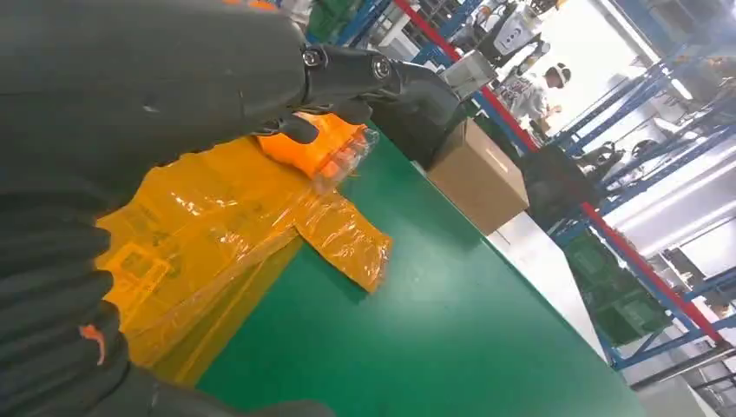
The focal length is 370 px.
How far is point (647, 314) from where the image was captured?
2419 millimetres

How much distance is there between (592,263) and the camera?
2.47 meters

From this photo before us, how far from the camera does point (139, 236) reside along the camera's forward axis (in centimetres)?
29.6

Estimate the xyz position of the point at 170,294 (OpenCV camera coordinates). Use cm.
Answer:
(-15.7, 6.5, 28.6)

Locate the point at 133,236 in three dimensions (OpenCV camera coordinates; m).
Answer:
(-0.191, 0.021, 0.293)

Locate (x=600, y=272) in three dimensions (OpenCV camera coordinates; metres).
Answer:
(1.513, 0.411, 2.458)

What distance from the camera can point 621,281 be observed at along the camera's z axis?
2.43 m

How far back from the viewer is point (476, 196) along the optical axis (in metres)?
0.87

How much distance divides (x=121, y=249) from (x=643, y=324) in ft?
9.90

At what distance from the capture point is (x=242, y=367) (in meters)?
0.29

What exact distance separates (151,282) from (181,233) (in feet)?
0.19

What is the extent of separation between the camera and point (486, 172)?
844 mm

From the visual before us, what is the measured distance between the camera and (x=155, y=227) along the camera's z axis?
311mm

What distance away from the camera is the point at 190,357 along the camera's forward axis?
0.893 ft

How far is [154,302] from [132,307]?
0.61 inches

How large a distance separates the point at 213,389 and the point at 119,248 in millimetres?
127

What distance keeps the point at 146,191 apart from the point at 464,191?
684 millimetres
